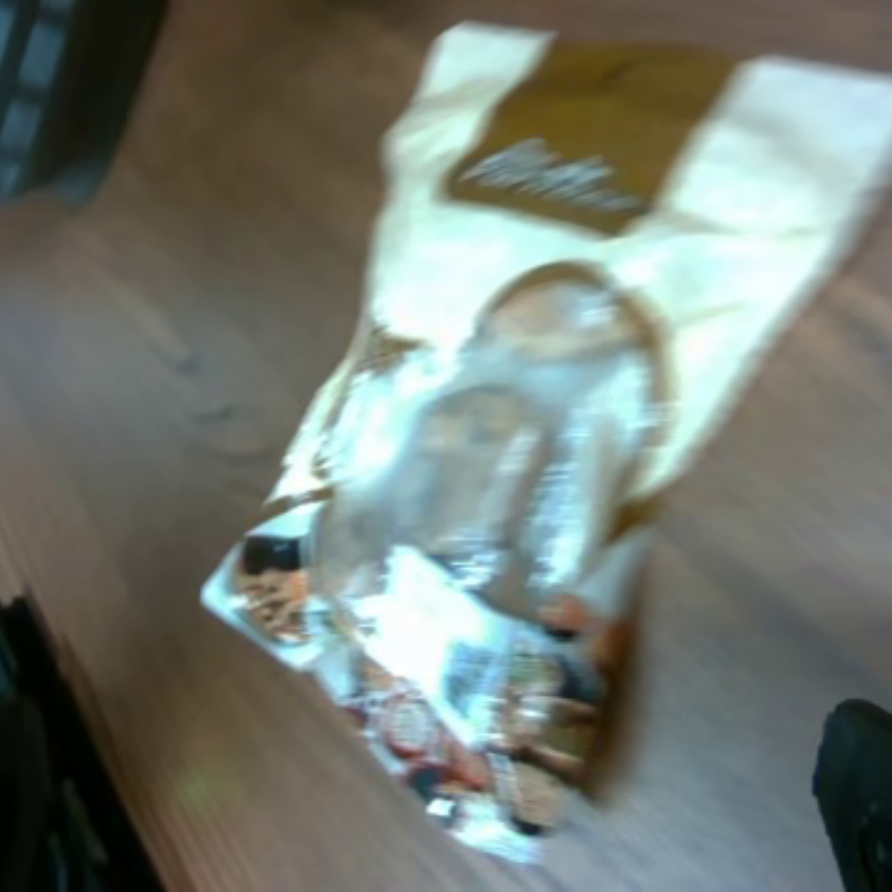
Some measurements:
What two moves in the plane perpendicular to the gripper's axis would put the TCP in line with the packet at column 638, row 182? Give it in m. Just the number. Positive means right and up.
[0.052, 0.046]
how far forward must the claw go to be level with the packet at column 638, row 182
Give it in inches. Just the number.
5.9
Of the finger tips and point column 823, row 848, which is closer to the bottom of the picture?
point column 823, row 848
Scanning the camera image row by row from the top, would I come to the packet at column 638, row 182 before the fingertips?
yes
